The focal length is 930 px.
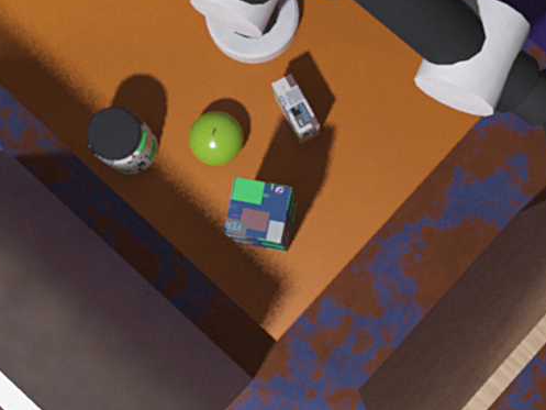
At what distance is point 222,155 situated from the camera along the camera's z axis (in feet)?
4.083

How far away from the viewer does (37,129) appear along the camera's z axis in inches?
86.40

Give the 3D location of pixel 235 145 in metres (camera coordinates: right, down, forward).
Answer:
(-0.050, -0.079, 1.248)

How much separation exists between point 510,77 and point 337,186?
0.334 m

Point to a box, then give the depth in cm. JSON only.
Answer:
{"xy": [296, 108], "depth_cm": 121.9}

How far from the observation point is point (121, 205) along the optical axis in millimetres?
2165

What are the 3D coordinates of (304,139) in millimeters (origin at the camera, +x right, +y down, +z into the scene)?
(44, -90, 1273)

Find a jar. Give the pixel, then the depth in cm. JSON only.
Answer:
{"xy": [122, 140], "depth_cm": 119.3}

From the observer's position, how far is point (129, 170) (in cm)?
127.2

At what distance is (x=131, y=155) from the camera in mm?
1204

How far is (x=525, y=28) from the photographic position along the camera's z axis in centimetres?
102.6

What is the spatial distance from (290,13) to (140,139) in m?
0.277

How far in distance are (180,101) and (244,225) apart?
0.289 m

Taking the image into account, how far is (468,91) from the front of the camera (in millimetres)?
1003

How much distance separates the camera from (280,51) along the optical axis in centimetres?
129.4

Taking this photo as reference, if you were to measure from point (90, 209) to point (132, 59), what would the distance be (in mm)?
899
